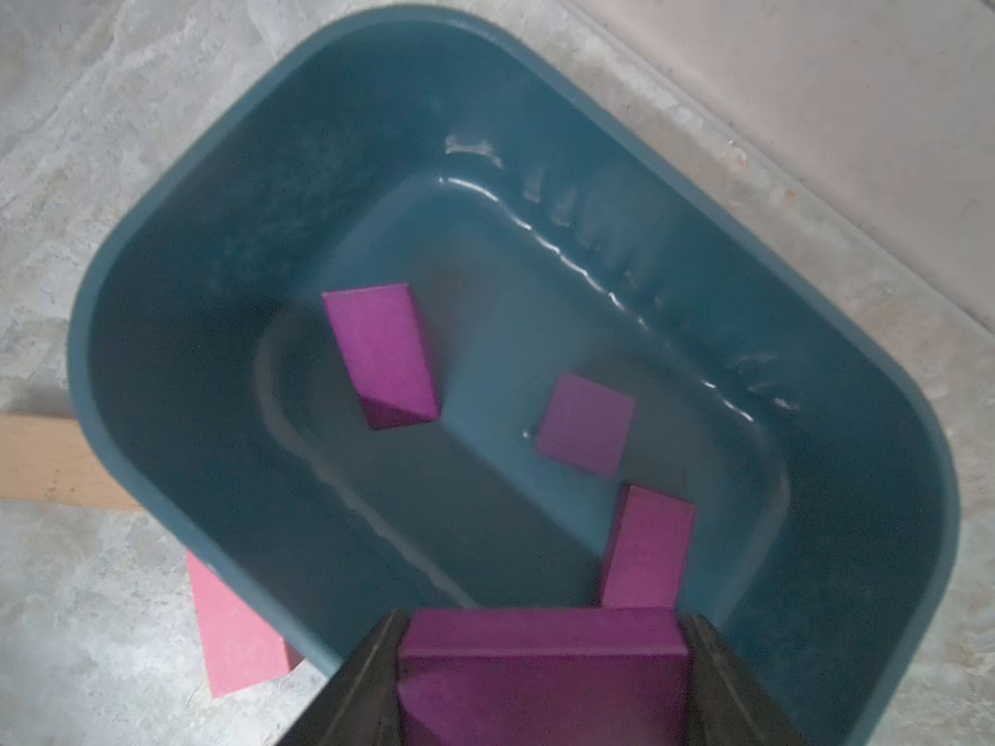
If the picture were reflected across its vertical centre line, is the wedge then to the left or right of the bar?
right
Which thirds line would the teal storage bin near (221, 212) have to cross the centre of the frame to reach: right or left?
right
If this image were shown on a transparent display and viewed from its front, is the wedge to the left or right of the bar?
left
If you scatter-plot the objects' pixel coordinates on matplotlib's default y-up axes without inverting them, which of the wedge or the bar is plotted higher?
the bar
